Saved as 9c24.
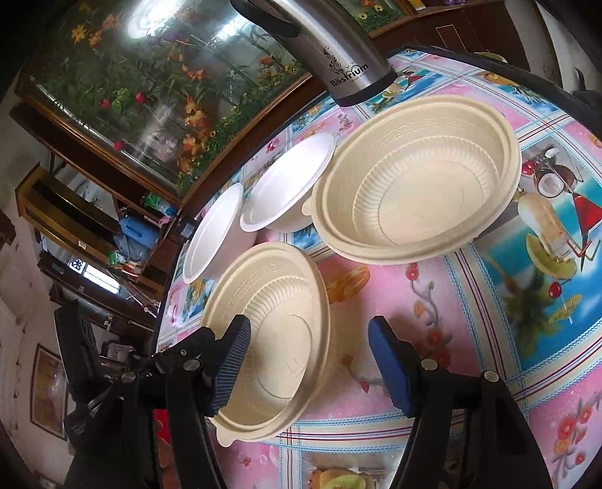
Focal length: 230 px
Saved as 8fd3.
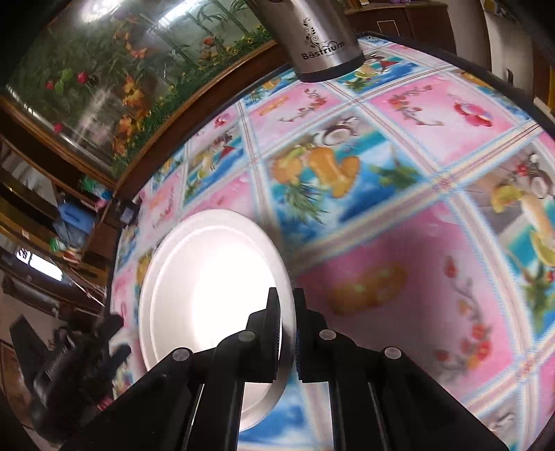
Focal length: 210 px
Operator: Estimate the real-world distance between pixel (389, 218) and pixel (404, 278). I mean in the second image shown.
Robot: 4.3 cm
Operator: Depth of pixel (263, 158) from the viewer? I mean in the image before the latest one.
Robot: 45.0 cm
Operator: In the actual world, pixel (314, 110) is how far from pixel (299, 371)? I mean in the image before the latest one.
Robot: 46.8 cm
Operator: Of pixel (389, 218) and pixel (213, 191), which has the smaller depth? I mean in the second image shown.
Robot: pixel (389, 218)
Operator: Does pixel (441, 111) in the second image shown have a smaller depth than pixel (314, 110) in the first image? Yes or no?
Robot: yes
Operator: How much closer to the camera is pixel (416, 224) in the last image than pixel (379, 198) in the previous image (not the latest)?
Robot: 5.7 cm
